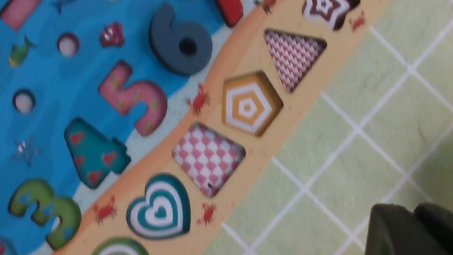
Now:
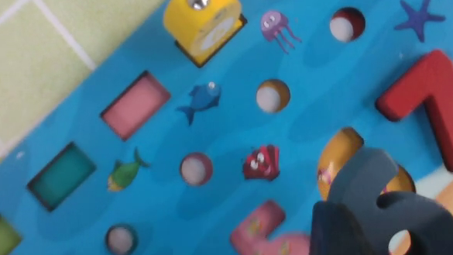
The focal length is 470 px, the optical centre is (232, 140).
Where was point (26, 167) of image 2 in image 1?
out of view
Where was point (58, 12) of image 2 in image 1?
out of view
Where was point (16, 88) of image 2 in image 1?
out of view
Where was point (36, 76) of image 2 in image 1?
out of view
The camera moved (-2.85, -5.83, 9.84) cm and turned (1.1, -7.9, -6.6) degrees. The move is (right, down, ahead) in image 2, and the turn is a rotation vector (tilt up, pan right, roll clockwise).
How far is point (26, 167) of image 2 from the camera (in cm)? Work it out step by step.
In image 1: out of view, so can't triangulate
Estimated depth ≈ 19.4 cm
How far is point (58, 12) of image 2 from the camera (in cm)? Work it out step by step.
In image 1: out of view, so can't triangulate
Estimated depth ≈ 19.9 cm
